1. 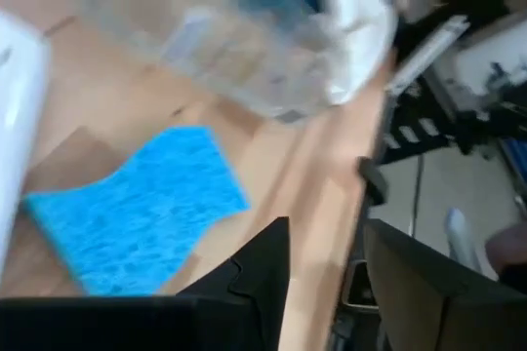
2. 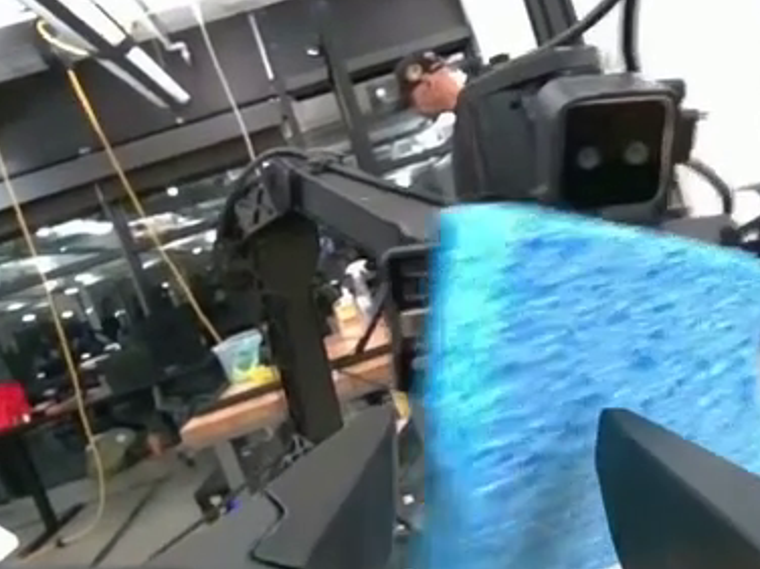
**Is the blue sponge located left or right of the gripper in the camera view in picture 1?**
left

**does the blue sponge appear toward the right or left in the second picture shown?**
right

